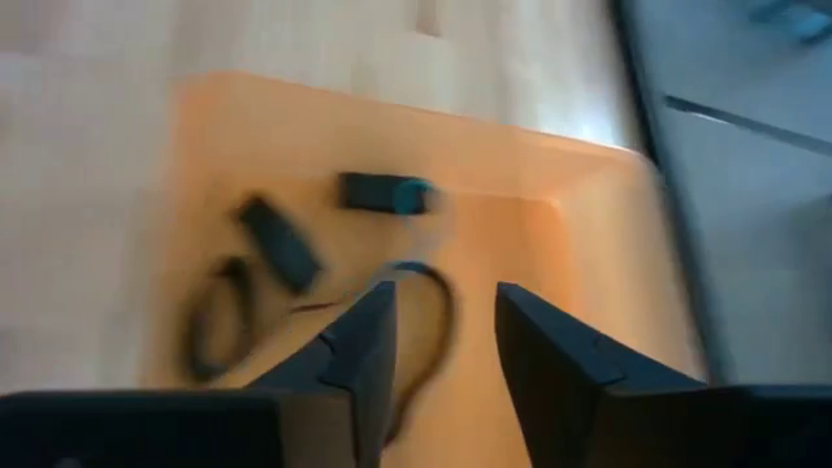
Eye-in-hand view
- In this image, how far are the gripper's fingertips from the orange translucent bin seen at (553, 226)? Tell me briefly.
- Straight-line range from the fingertips to the orange translucent bin seen at (553, 226): 208 mm.
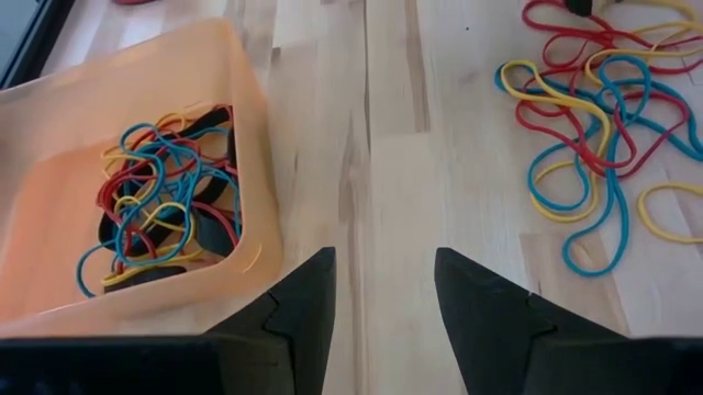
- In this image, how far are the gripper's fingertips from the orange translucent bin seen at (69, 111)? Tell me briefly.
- Straight-line range from the fingertips to the orange translucent bin seen at (69, 111): 312 mm.
